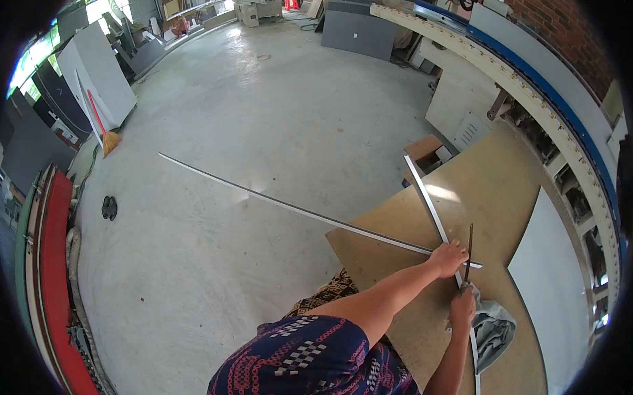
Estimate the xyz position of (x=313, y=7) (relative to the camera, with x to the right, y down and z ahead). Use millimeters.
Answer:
(-80, -5477, 4191)

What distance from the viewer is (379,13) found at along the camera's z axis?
3.187ft

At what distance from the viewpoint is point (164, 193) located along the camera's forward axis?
1318mm

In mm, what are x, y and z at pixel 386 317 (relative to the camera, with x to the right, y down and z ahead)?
(95, 166, 242)

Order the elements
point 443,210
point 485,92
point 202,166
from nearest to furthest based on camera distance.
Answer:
point 443,210 < point 485,92 < point 202,166

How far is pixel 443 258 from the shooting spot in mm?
431

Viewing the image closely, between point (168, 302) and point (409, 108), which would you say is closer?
point (168, 302)

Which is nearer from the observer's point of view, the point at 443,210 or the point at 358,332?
the point at 358,332

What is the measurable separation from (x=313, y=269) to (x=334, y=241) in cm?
59.9

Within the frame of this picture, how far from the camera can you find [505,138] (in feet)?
2.567

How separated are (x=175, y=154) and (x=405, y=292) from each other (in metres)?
1.880

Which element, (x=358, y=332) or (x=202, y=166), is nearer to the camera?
(x=358, y=332)

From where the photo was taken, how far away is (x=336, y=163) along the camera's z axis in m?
1.408

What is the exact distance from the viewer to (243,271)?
1.027 metres

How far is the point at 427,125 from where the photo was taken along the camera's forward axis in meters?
1.689

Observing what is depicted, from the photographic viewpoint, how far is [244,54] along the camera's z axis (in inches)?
104.16

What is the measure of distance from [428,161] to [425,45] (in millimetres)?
880

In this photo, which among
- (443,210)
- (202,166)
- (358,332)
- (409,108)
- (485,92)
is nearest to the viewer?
(358,332)

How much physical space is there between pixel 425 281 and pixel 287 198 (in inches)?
38.97

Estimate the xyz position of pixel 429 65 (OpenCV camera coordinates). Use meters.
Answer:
(1.548, -1.771, 2.126)

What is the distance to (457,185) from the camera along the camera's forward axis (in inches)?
24.09

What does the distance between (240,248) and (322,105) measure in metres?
1.354

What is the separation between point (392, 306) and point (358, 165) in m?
1.207
